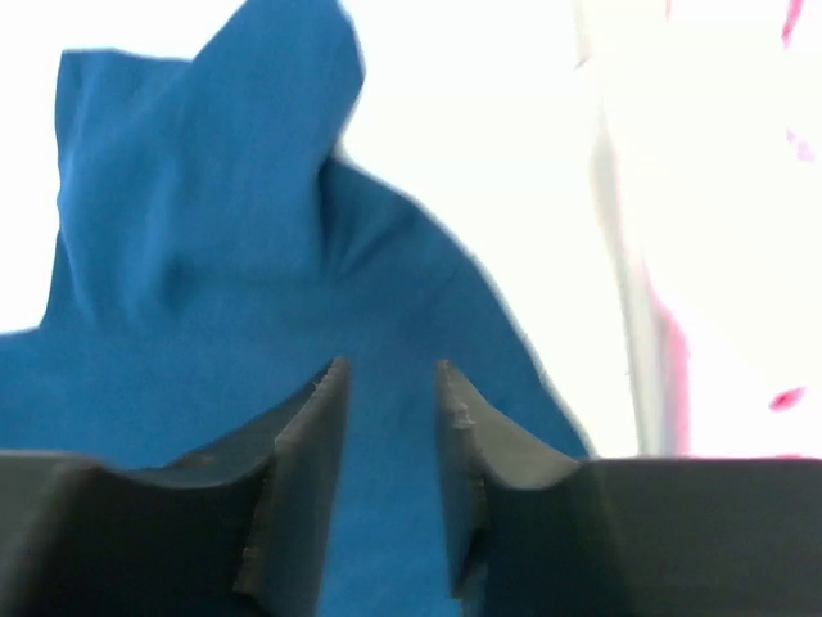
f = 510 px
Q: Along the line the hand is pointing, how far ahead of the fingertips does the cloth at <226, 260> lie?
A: 3.3 in.
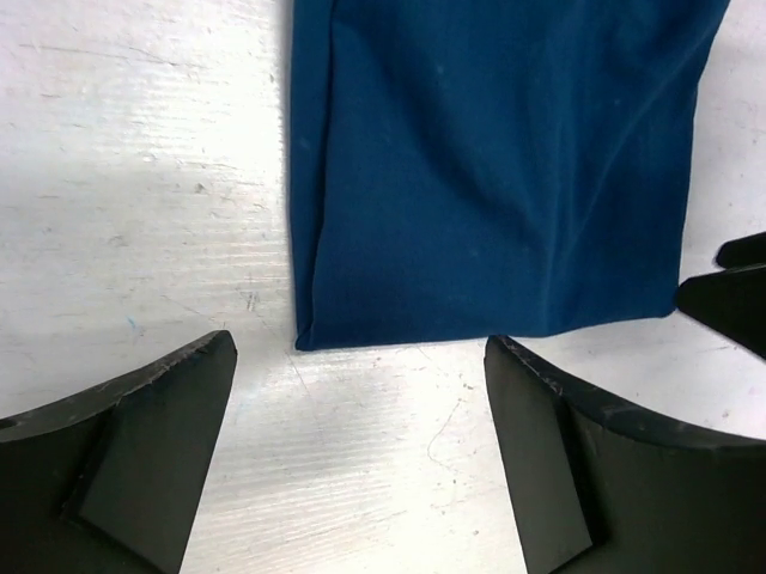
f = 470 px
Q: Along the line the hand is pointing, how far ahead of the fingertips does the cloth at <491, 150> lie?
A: 3.0 in.
